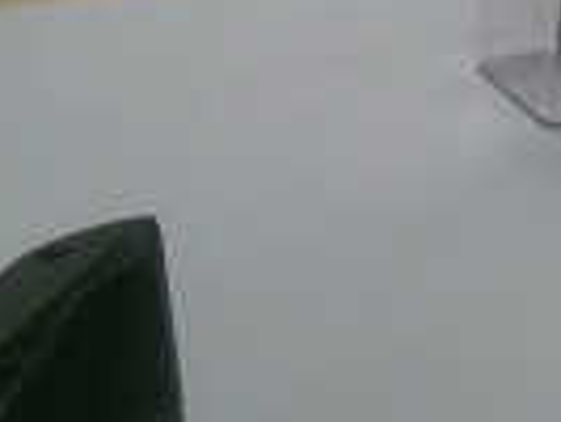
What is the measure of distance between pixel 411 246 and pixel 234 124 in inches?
3.64

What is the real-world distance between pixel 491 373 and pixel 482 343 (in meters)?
0.011

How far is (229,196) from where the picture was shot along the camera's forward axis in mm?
301

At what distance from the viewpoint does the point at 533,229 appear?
27.5cm

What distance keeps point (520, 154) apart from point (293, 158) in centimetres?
7.8

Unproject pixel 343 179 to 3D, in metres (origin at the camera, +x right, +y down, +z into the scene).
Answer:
(0.021, -0.010, 0.304)

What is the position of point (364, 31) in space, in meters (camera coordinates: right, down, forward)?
(0.036, -0.077, 0.393)

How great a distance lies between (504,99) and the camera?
34.1 cm

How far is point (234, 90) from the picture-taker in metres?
0.357

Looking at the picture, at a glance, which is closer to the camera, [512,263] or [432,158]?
[512,263]

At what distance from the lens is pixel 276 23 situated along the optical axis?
40.3cm

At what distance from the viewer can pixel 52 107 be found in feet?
1.153

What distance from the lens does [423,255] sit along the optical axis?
26.9 centimetres

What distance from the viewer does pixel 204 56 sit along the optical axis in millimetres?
379

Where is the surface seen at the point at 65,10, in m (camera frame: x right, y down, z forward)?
(-0.087, -0.085, 0.418)

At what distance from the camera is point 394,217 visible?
28.5cm

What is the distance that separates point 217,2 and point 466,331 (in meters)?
0.229

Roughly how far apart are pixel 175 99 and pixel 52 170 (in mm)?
55

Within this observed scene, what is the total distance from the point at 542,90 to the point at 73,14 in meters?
0.205
